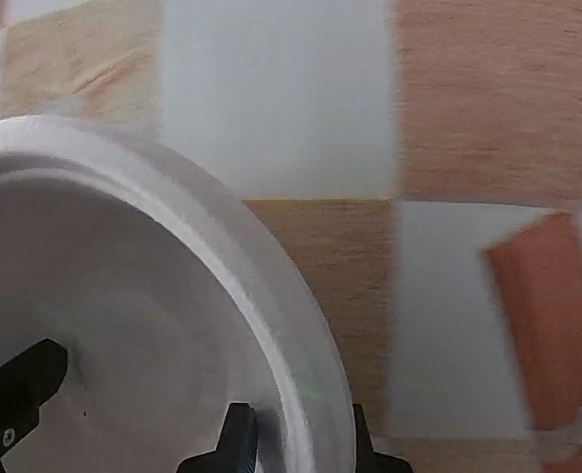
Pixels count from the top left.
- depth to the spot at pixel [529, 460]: 148 mm
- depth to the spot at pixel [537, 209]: 144 mm
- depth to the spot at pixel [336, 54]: 153 mm
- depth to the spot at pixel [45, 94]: 176 mm
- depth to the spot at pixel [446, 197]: 150 mm
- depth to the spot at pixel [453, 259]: 150 mm
